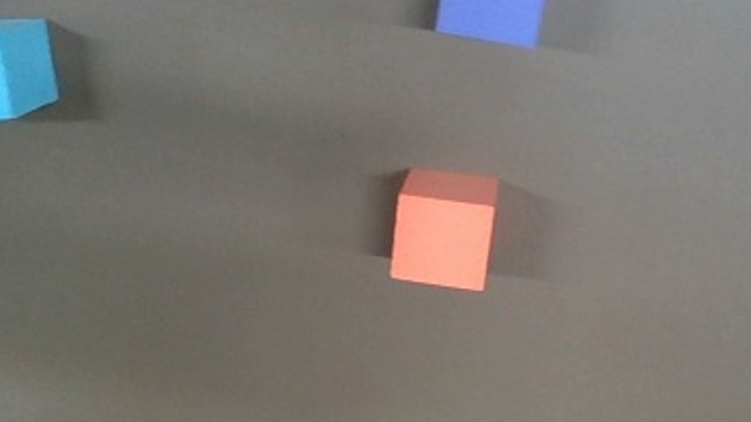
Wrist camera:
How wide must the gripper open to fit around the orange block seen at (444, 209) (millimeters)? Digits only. 62
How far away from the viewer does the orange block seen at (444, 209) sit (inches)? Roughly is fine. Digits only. 21
